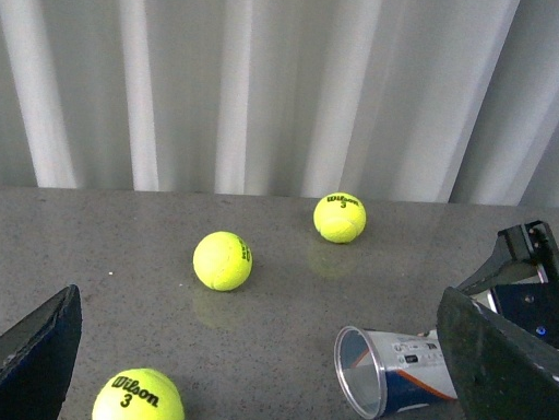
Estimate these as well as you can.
Up or down, in the image from the gripper's camera, to point the fingers at the ball?
Answer: down
In which lateral direction, left or right, does the ball sit relative to the gripper?
Answer: left
To center the can on the gripper's axis, what sideways and vertical motion is required?
Answer: right: 12.3 cm, down: 19.6 cm
How much more forward travel do the fingers need to be level with the ball?
Answer: 11.6 cm
